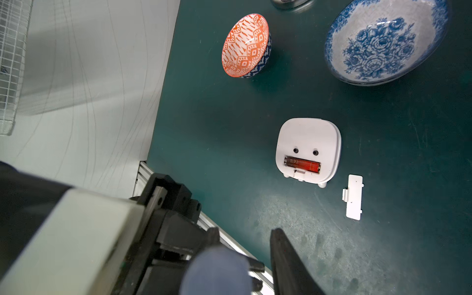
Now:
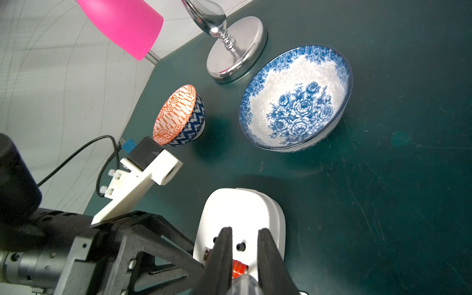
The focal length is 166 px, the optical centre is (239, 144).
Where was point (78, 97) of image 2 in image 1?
[123, 25]
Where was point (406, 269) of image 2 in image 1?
[436, 162]
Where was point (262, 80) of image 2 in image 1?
[348, 15]
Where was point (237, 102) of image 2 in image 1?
[304, 33]
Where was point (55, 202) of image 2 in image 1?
[130, 125]
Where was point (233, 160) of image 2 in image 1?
[302, 91]
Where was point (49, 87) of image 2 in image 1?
[98, 14]
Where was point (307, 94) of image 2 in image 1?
[389, 30]
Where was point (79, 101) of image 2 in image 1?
[124, 29]
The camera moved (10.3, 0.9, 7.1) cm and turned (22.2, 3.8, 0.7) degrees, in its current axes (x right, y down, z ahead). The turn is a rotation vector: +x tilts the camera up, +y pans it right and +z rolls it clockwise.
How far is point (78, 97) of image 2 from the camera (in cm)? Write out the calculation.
In image 1: (123, 25)
Lens distortion: small, but non-square pixels can throw off triangulation
Depth by eye ~ 53.1 cm
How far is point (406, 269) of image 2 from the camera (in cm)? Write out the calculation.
In image 1: (436, 162)
Lens distortion: small, but non-square pixels can throw off triangulation
Depth by eye ~ 12.1 cm
